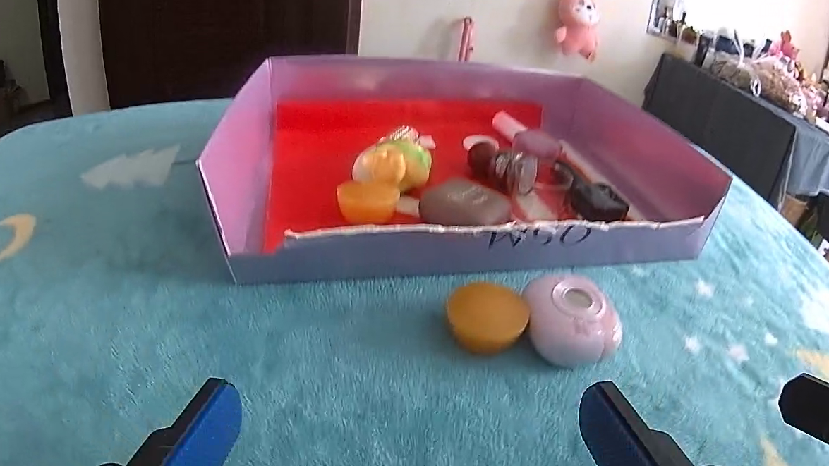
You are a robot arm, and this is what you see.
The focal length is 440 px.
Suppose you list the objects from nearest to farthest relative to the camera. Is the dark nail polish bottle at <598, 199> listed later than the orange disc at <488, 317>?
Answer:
Yes
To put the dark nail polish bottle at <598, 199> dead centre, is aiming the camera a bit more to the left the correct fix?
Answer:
No
